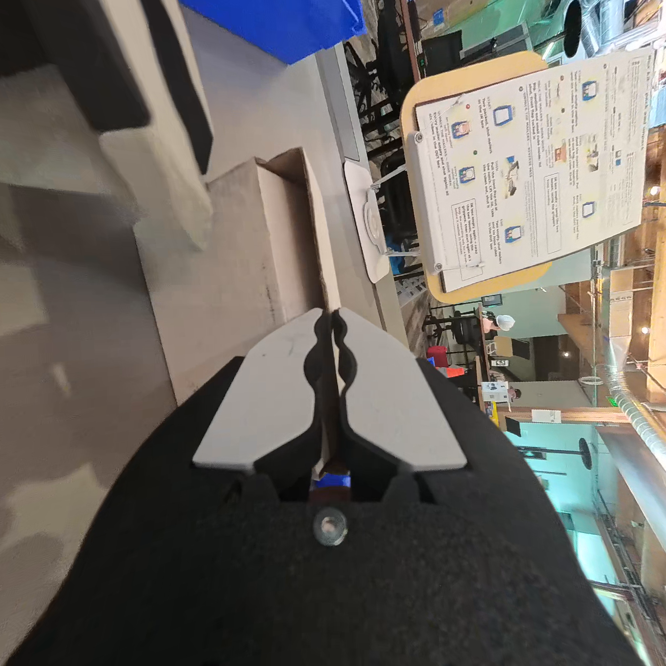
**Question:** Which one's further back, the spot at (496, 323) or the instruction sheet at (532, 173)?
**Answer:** The spot at (496, 323)

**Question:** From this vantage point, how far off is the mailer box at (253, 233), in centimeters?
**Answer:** 13.0cm

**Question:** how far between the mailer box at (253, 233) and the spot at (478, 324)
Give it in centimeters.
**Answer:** 467.3cm

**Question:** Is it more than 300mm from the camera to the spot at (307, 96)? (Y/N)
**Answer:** Y

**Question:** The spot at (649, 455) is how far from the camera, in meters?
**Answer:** 4.197m

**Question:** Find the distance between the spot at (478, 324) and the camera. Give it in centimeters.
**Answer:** 423.2cm

